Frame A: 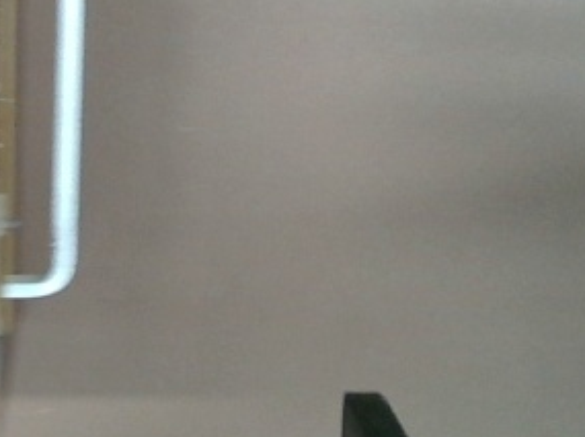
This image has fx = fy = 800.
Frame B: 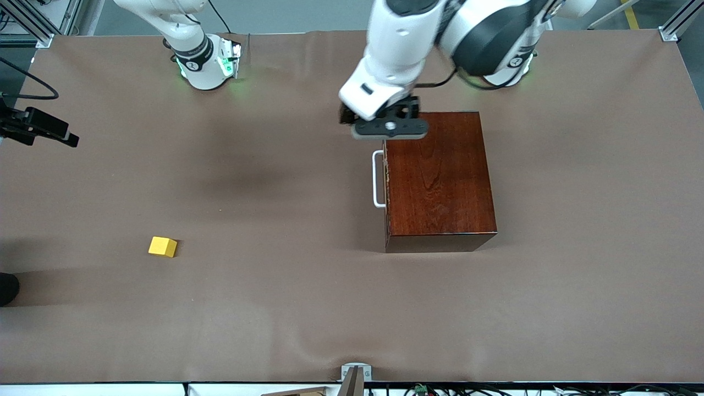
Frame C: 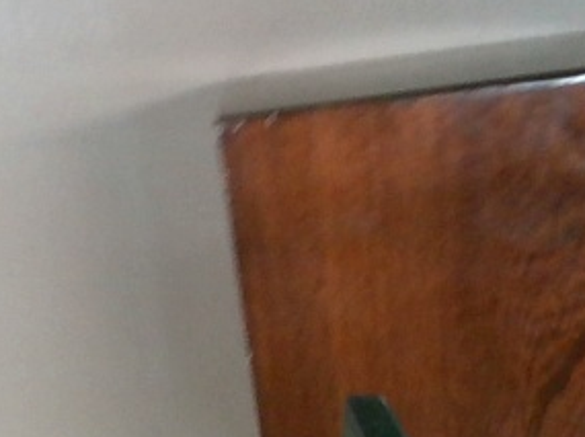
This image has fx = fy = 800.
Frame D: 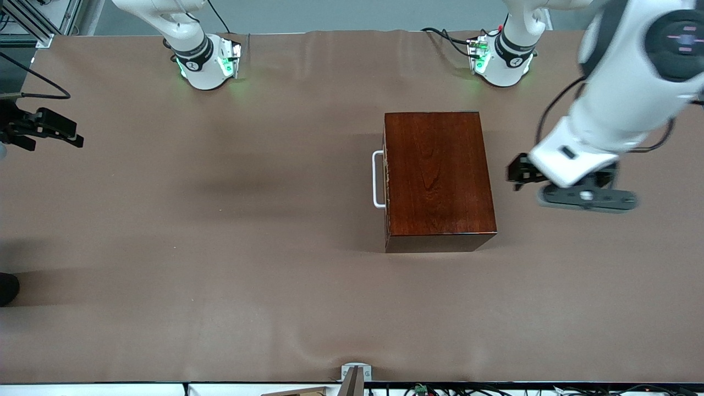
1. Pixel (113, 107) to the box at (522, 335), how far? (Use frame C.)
approx. 12.6 inches
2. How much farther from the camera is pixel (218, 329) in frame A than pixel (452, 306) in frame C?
7.7 inches
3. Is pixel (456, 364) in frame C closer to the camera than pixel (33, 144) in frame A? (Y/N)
Y
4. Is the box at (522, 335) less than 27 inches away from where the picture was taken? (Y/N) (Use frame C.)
Y
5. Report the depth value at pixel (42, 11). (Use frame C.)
approx. 21.5 inches
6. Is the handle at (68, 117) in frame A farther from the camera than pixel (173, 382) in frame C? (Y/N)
N
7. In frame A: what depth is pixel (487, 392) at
approx. 25.5 inches
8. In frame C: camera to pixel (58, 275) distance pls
approx. 23.4 inches
